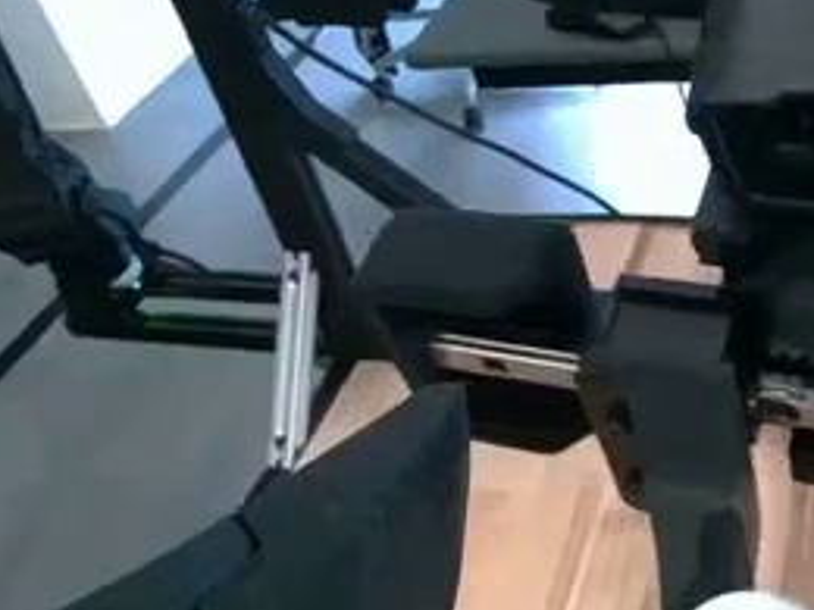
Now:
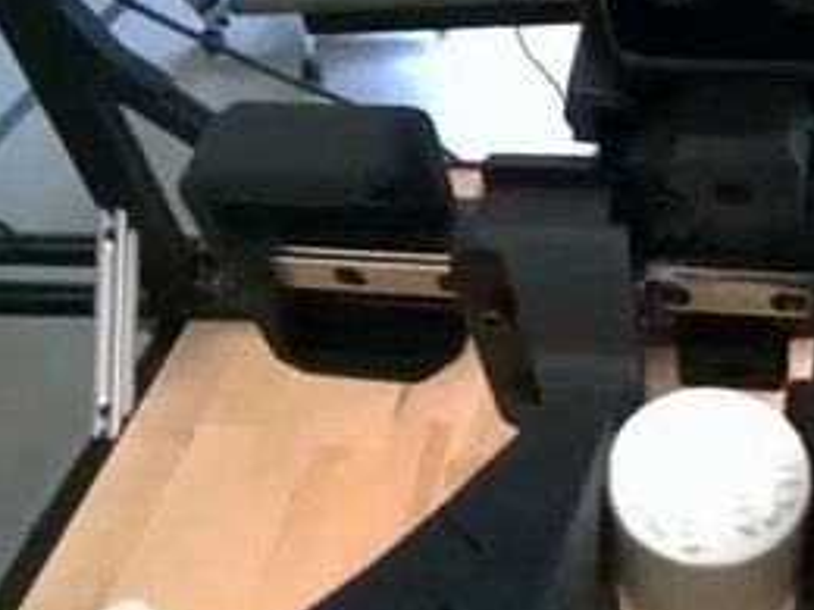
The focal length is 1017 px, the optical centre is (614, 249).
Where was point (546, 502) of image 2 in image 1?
on the gripper
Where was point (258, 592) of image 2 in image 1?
out of view
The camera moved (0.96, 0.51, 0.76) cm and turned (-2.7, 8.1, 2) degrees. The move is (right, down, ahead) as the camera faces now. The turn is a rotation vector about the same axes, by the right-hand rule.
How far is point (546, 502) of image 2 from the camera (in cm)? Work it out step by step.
Match in image 1: it moves with the camera, so can't triangulate
Depth ≈ 7.6 cm
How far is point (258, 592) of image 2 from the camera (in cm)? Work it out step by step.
Match in image 1: out of view, so can't triangulate
Depth ≈ 57.6 cm
